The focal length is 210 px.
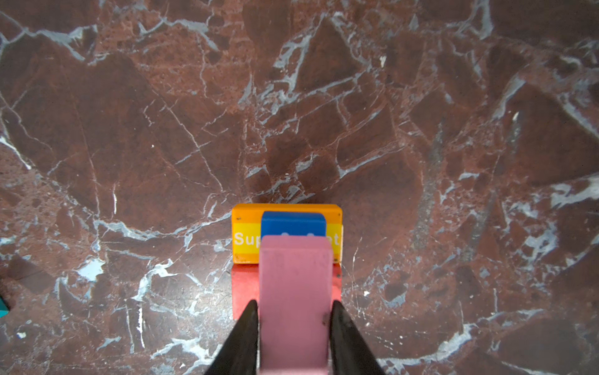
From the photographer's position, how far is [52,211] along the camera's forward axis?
15.2 centimetres

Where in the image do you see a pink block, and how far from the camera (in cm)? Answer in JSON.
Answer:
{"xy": [295, 292], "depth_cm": 8.2}

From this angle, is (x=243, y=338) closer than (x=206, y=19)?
Yes

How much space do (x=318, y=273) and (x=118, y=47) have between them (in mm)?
179

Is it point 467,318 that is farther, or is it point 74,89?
point 467,318

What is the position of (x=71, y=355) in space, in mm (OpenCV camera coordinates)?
(-175, 123, 167)

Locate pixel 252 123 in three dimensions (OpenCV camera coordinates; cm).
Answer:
(-2.7, -4.2, 14.6)

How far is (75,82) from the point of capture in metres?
0.14

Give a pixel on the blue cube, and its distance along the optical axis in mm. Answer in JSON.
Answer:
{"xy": [293, 223], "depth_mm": 97}

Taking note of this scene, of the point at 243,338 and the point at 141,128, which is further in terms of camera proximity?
the point at 141,128

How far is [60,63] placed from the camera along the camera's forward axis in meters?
0.14

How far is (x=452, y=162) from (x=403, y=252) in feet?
0.23

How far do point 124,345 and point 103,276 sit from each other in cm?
5.6

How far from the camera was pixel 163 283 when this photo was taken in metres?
0.16

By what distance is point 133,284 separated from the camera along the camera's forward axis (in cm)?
16.0

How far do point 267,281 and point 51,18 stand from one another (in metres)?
0.20

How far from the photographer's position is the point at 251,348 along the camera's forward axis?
0.08m

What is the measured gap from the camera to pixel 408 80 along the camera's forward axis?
14.4cm

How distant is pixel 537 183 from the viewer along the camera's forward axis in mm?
156
